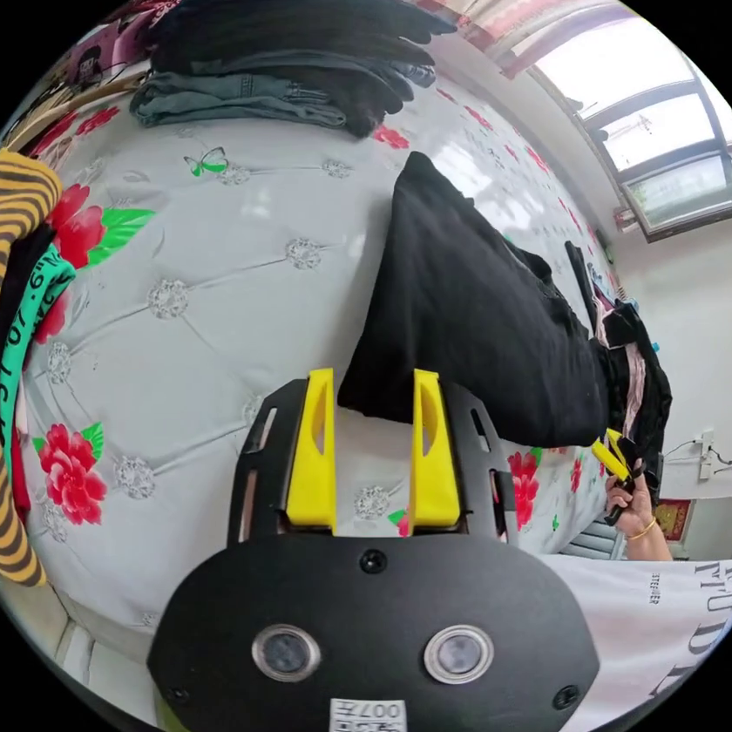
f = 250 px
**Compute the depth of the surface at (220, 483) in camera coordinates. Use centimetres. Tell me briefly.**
Maybe 14.5 cm.

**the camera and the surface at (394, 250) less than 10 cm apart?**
no

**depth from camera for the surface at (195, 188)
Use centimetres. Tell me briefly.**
Maybe 16.2 cm.

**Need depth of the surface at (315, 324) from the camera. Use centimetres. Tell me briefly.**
19.7 cm, roughly.

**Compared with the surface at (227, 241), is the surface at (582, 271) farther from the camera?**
yes

